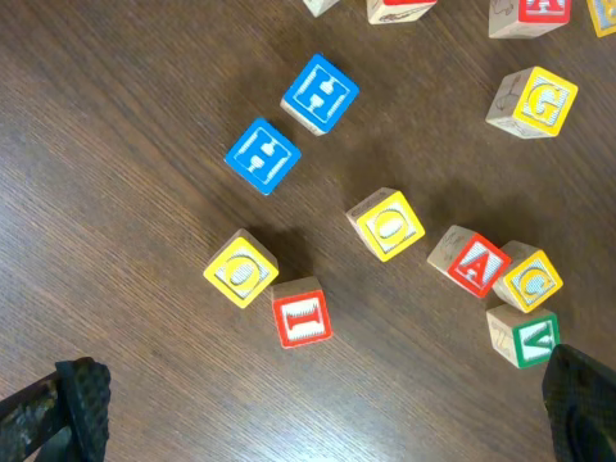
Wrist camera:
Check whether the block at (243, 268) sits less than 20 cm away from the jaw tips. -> Yes
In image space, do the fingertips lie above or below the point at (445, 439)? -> Above
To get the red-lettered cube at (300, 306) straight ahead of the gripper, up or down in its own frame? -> Down
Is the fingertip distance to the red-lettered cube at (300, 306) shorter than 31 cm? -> Yes
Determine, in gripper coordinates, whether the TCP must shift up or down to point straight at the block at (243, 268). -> Down
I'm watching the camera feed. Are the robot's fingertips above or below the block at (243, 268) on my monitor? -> Below
